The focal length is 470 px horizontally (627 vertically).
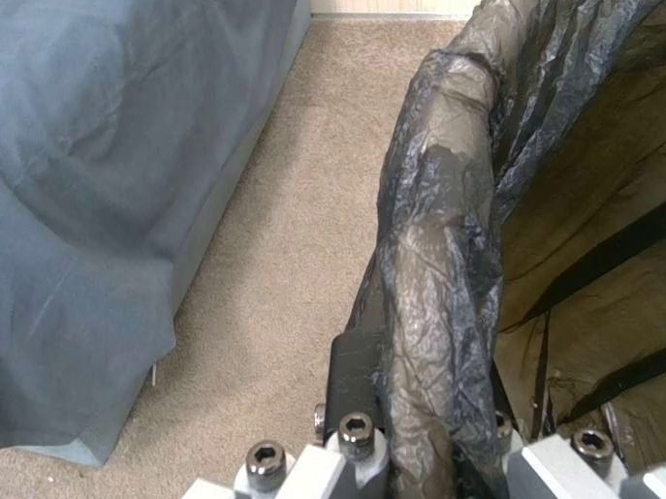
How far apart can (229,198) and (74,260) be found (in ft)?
1.228

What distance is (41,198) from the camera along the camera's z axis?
1.274 ft

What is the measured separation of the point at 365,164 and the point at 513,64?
62.8cm

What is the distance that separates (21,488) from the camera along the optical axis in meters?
0.562

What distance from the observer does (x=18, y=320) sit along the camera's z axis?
37.8cm

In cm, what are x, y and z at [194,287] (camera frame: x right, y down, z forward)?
(-19.7, 4.1, 68.7)

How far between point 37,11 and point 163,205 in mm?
180

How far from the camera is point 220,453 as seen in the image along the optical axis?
545 mm

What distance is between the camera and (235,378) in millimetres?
596

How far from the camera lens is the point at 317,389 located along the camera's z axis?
56.7cm

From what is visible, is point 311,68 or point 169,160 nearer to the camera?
point 169,160

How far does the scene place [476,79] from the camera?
0.142 m

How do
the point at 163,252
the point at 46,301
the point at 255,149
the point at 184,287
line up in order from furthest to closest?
the point at 255,149 → the point at 184,287 → the point at 163,252 → the point at 46,301

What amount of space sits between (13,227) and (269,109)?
1.764 feet

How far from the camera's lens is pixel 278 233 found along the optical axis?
722 millimetres

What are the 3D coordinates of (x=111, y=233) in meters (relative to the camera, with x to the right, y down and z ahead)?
(-0.203, -0.010, 0.449)

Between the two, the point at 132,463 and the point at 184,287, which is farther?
the point at 184,287

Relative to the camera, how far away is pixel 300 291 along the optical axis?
0.655m

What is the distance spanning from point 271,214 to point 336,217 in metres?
0.104

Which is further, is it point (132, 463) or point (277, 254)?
point (277, 254)

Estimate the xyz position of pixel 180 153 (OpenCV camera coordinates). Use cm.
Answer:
(-16.9, -8.0, 54.4)

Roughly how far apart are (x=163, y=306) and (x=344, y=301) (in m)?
0.253

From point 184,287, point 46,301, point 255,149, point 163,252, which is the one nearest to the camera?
point 46,301
